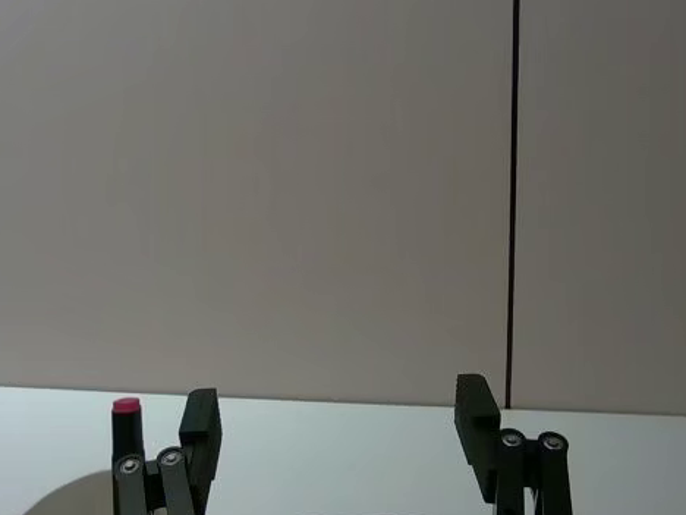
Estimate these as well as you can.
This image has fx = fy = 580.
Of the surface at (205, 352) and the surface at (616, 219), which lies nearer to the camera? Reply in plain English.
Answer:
For the surface at (205, 352) versus the surface at (616, 219), closer to the camera is the surface at (616, 219).
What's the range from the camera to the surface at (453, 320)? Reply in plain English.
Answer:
In this image, the depth of the surface at (453, 320) is roughly 483 mm.
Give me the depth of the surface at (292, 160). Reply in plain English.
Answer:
The surface at (292, 160) appears at a camera distance of 445 mm.
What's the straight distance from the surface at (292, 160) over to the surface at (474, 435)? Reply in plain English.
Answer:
In the real scene, the surface at (292, 160) and the surface at (474, 435) are separated by 317 mm, point to point.
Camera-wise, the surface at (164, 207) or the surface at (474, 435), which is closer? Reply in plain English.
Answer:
Measured from the camera, the closer of the surface at (164, 207) and the surface at (474, 435) is the surface at (474, 435).
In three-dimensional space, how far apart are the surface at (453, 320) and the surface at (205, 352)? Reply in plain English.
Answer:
The distance separating the surface at (453, 320) and the surface at (205, 352) is roughly 227 mm.
